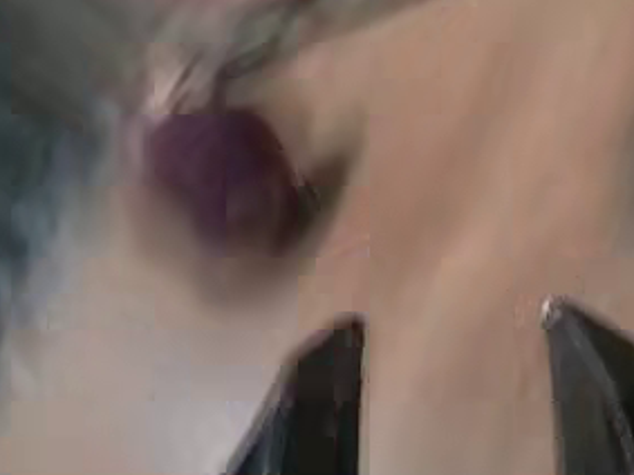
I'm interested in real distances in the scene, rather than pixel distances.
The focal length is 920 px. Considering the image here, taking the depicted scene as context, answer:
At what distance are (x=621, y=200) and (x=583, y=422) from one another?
175mm

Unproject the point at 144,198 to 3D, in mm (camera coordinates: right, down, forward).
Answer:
(-76, -18, 412)

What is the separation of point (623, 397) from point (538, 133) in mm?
233

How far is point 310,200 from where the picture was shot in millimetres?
440

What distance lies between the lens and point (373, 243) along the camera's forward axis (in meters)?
0.361

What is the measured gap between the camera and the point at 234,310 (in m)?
0.449

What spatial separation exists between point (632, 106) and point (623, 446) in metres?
0.210

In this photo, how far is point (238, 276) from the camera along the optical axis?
467 millimetres

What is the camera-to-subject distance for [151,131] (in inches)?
16.28

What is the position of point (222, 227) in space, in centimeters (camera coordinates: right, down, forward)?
(-4.0, -0.4, 40.1)

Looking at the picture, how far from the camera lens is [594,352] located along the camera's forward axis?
89 millimetres

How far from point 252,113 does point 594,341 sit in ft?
1.111

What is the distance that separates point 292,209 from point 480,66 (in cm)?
11.0

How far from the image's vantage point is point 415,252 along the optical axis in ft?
1.084

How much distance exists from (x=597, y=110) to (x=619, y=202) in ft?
0.149

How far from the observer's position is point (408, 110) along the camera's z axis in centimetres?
40.6

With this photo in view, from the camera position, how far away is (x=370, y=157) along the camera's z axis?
41.1cm

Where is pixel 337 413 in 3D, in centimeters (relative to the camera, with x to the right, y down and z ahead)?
(0.2, 1.7, 8.6)
